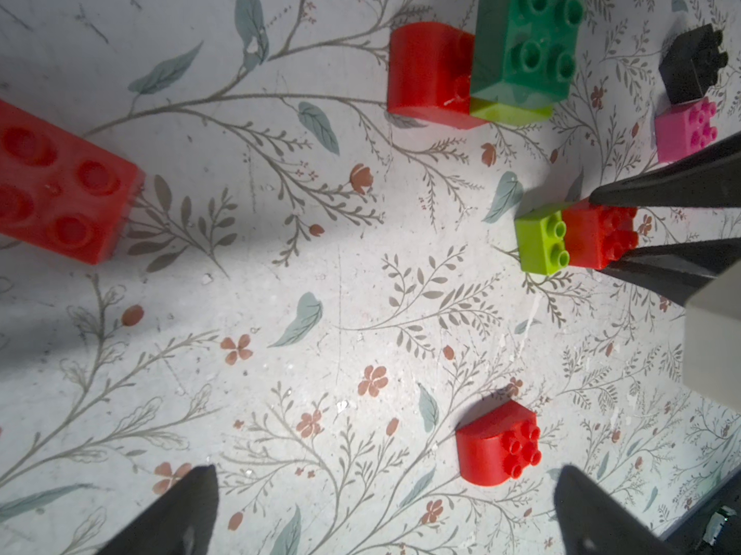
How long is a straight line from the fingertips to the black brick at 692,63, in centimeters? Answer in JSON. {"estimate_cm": 31.7}
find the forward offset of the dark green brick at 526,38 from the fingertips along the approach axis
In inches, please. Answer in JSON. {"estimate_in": 3.2}
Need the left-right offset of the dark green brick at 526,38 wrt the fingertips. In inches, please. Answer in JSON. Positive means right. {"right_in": 2.0}
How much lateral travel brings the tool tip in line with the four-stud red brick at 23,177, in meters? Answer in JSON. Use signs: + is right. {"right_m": -0.098}
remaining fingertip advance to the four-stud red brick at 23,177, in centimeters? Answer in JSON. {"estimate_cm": 3.6}
